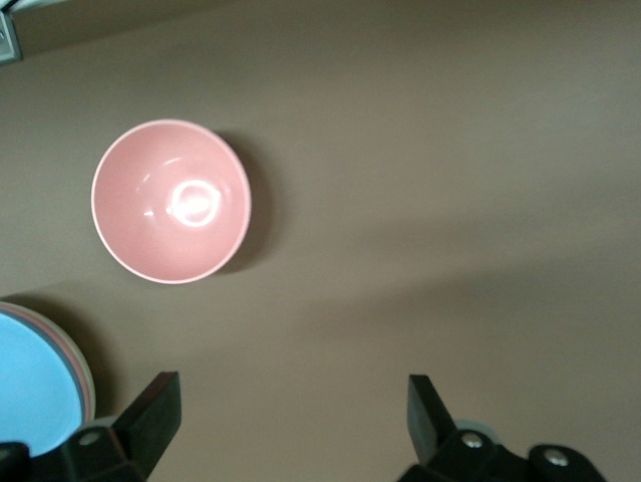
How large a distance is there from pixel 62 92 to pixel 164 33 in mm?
115

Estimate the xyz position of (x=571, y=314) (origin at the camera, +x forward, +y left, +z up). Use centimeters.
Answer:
(36.7, -24.0, -7.1)

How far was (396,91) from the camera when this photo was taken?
14.10 inches

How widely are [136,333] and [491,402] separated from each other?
0.36 meters

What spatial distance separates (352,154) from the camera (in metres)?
0.36

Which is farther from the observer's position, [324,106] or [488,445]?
[324,106]

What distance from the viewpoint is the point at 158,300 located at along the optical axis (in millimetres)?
390

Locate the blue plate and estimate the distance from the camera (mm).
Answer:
(30, 386), 390 mm

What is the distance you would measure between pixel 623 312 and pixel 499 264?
12.9cm

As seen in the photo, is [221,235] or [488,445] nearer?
[488,445]

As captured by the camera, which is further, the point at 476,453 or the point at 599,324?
the point at 599,324

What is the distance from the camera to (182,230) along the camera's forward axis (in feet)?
1.21

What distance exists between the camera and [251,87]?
1.200 ft

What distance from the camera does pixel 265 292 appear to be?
382 mm

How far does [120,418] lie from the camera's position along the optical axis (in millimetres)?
116

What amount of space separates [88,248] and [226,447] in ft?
0.81

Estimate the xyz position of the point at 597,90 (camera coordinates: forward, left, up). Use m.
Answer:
(0.349, -0.252, 0.137)

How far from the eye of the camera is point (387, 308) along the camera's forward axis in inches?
14.75
